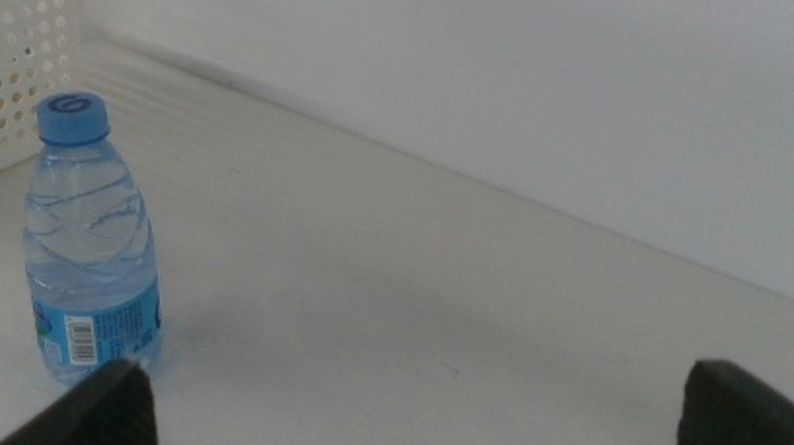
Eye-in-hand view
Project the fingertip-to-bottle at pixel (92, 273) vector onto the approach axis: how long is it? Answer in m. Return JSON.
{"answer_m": 0.30}

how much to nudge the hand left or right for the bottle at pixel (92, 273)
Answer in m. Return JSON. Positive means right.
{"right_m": -0.15}

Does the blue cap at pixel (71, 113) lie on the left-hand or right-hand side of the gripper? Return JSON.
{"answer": "left"}

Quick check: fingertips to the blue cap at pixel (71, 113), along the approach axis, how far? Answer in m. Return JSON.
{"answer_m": 0.30}

